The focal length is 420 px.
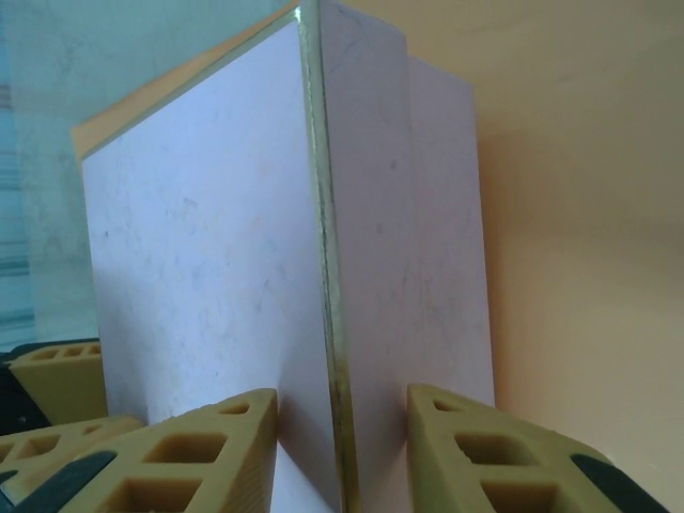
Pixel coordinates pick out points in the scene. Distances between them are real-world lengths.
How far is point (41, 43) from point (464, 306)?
51.3 centimetres

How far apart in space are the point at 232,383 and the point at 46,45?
47.5 centimetres

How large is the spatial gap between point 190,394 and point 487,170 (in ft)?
0.398

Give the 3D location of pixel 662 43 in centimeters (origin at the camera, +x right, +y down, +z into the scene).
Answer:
(8.7, -5.7, 11.2)

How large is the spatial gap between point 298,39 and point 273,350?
0.064 meters

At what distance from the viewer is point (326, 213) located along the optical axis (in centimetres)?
7.9

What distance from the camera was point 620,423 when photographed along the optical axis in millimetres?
128

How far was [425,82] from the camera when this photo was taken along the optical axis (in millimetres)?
109

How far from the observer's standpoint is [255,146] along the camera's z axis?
91mm

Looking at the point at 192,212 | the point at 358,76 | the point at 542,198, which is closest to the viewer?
the point at 358,76

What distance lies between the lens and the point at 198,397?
0.403 feet

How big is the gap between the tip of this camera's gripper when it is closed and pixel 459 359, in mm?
41

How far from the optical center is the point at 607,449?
5.13 inches

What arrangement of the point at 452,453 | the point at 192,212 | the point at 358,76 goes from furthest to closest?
the point at 192,212 > the point at 358,76 > the point at 452,453

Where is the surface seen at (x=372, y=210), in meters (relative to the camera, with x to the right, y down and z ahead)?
(0.007, -0.009, 0.087)

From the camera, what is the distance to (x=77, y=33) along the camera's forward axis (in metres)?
0.365

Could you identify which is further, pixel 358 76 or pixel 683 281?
pixel 683 281

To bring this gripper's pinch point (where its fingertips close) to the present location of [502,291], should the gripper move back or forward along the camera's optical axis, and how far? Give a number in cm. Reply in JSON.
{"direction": "forward", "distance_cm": 5.3}

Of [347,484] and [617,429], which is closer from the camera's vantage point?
[347,484]

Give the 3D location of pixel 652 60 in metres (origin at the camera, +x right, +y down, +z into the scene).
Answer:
(0.085, -0.053, 0.114)

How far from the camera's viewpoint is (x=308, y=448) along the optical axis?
0.088 meters

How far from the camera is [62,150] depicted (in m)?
0.419

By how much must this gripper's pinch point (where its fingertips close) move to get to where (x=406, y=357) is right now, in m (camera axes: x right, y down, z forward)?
(0.014, -0.011, 0.001)

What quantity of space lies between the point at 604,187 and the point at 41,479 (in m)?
0.183

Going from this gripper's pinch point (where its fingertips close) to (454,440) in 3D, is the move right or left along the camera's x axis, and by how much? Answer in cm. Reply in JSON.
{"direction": "right", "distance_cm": 1.8}

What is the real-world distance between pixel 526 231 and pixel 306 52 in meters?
0.096
